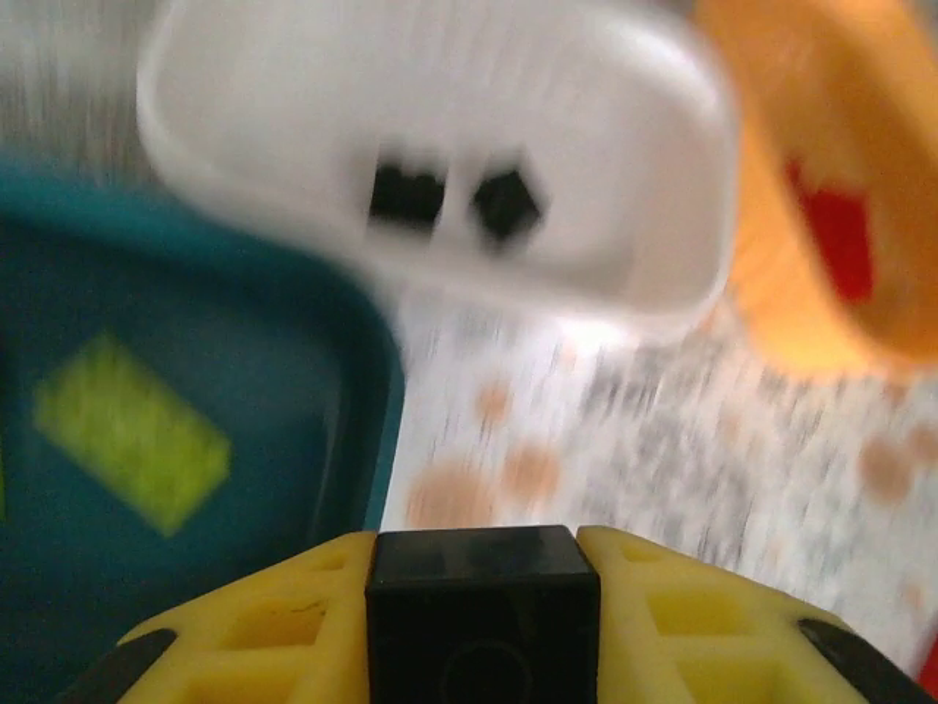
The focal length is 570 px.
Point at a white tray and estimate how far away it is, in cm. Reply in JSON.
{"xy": [440, 88], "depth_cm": 30.3}
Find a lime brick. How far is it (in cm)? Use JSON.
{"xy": [132, 433], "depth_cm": 20.7}
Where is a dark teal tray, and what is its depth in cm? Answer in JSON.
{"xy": [161, 308], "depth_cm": 23.6}
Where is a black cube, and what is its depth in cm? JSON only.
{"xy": [482, 602], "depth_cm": 6.4}
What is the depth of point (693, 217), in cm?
27.4
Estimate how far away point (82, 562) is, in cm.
20.9
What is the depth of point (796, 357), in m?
0.301
